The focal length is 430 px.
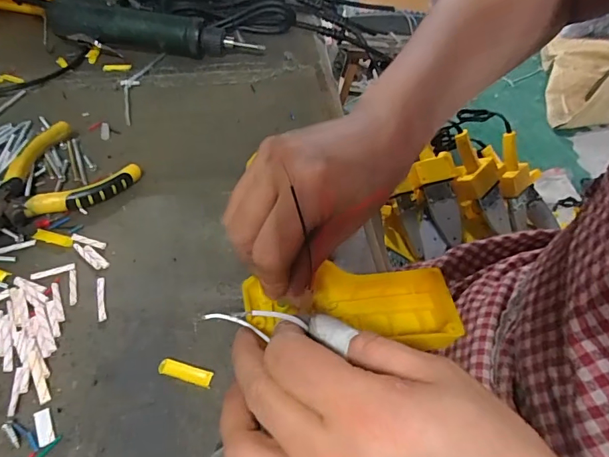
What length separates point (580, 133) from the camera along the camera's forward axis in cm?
167.1

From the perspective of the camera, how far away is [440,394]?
15.3 cm

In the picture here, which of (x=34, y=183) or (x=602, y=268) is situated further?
(x=34, y=183)

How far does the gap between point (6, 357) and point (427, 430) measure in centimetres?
23.0

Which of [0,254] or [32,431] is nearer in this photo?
[32,431]

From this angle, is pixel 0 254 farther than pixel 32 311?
Yes

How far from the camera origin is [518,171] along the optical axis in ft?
3.728

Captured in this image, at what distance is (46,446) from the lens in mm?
207

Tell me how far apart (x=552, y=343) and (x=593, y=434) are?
50 mm

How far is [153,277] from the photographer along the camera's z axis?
0.276m

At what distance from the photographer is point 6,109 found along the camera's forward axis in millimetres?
391

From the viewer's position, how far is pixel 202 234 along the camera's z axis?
0.985 feet

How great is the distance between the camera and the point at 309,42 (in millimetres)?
529

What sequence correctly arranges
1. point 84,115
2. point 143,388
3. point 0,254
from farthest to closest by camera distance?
point 84,115 > point 0,254 > point 143,388

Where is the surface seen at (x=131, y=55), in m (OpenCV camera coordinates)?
(-0.206, -0.206, 0.484)

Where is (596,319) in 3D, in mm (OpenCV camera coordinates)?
(129, 40, 205)

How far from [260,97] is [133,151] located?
14.1 cm

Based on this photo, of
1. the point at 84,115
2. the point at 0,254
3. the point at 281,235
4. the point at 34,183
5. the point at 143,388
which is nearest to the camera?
the point at 281,235

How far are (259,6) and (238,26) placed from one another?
4.1cm

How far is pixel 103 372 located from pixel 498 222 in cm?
106.4

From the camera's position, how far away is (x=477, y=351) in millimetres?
316

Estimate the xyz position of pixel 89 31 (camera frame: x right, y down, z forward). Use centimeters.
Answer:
(-24.6, -22.5, 46.0)

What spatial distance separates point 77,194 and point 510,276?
34.2 centimetres
